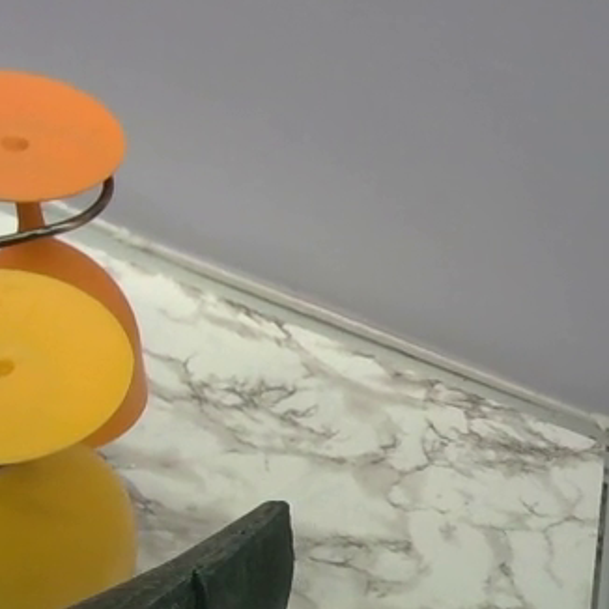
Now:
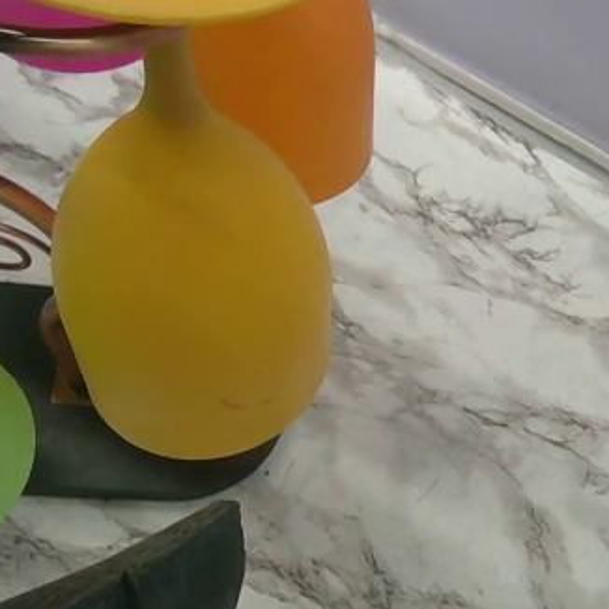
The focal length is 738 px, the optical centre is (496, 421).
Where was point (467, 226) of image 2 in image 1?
[237, 400]
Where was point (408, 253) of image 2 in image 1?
[189, 432]
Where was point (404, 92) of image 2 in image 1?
[164, 295]
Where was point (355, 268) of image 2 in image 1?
[145, 453]
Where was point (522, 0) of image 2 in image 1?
[252, 215]
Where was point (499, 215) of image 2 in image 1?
[263, 386]
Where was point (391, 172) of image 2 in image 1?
[164, 366]
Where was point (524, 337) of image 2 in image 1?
[299, 483]
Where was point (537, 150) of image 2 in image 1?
[286, 325]
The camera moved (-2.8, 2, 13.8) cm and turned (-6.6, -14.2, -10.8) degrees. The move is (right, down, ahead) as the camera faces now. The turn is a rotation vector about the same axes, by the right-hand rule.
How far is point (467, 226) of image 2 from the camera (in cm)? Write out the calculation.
Match in image 1: (237, 400)
Lens distortion: small
With the camera's turn undone = (237, 400) rotated by (6.6, 14.2, 10.8) degrees = (443, 288)
Parallax in y = 288 - 226 = 62 px
Pixels from centre = 288 - 421 = -133 px
Depth = (focal length × move down - pixels from centre × move ahead) / parallax = (738 × 2 - (-133) × 13.8) / 62 = (1476 - (-1835.4)) / 62 = 3311.4 / 62 = 53.4 cm
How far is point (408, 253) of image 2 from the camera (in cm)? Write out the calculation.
Match in image 1: (189, 432)
Lens distortion: small
With the camera's turn undone = (189, 432) rotated by (6.6, 14.2, 10.8) degrees = (396, 311)
Parallax in y = 311 - 253 = 58 px
Pixels from centre = 311 - 421 = -110 px
Depth = (focal length × move down - pixels from centre × move ahead) / parallax = (738 × 2 - (-110) × 13.8) / 58 = (1476 - (-1518)) / 58 = 2994 / 58 = 51.6 cm
